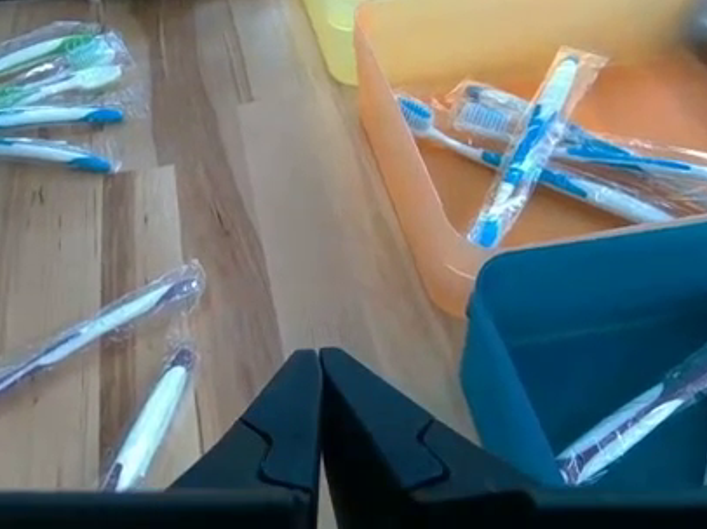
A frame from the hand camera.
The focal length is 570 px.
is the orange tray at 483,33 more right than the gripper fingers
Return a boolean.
true

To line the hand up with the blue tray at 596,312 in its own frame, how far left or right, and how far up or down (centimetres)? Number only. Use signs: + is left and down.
-13.8, 5.2

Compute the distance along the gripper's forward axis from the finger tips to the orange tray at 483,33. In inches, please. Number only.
11.1

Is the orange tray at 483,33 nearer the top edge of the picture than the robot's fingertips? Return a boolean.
true

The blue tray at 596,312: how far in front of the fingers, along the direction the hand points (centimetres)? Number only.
13.8

